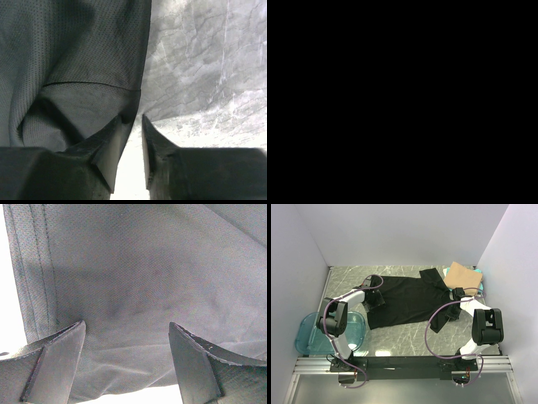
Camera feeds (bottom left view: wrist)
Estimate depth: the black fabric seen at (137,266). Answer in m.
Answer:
0.134 meters.
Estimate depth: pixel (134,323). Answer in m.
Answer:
0.168 meters.
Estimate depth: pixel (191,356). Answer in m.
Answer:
0.092 meters.
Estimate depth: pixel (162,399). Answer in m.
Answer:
0.301 meters.
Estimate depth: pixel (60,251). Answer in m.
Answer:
0.111 meters.
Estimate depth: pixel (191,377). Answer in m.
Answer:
0.091 meters.
